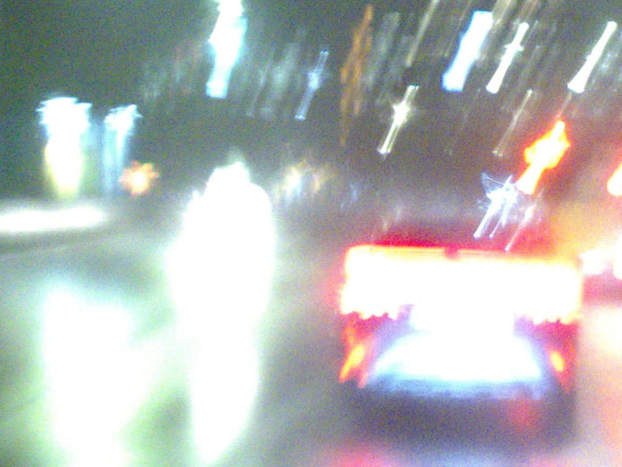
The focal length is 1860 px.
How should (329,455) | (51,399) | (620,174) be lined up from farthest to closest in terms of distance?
(620,174)
(51,399)
(329,455)

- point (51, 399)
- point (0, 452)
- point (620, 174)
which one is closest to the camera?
point (0, 452)

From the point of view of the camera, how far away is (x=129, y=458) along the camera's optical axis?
1105cm

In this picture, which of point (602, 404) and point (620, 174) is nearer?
point (602, 404)

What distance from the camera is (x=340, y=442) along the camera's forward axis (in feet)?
40.3

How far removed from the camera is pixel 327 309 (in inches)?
492

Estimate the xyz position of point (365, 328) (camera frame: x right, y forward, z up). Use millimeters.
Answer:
(365, 12497, -634)

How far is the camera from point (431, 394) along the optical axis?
491 inches

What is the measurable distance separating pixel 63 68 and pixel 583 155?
1889 centimetres

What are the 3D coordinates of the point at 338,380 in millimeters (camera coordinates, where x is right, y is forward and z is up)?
(185, 12474, -976)

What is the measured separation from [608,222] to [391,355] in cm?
2460

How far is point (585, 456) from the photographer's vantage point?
12299mm

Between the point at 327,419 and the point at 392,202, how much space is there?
5.02ft

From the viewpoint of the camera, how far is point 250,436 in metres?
12.4

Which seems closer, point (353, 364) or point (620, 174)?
point (353, 364)

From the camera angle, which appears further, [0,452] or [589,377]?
[589,377]

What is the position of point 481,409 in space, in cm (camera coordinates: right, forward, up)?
(114, 1242, -116)

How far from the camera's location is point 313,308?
1249 cm

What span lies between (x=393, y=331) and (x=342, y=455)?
2.91ft

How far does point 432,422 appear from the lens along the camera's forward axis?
40.7 ft

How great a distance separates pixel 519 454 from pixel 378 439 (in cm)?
96

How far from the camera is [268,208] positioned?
68.7 m

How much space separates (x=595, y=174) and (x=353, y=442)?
81.9 ft
